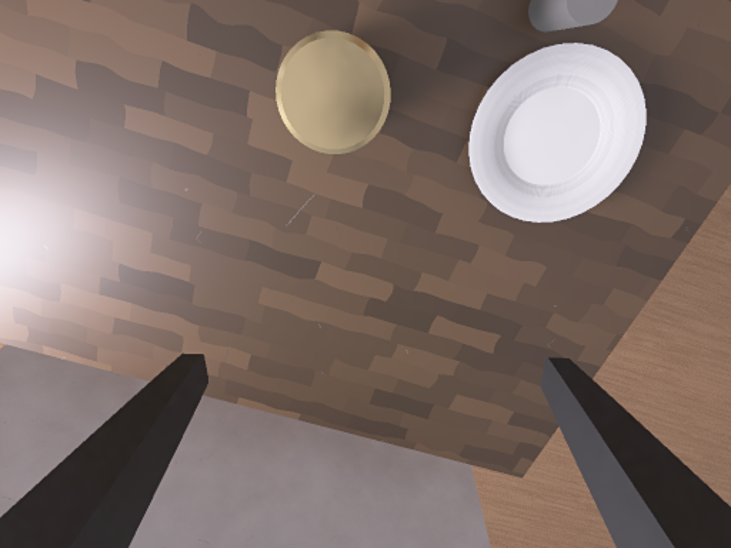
the cylinder at (567, 13) depth estimate: 29 cm.
point (716, 264) to the plate at (557, 133) depth separation: 85 cm.
camera-to-can at (333, 92) distance: 28 cm.
nearest to cam (point (57, 200)|point (304, 534)): Point (57, 200).
farther of point (667, 30) and point (720, 441): Point (720, 441).
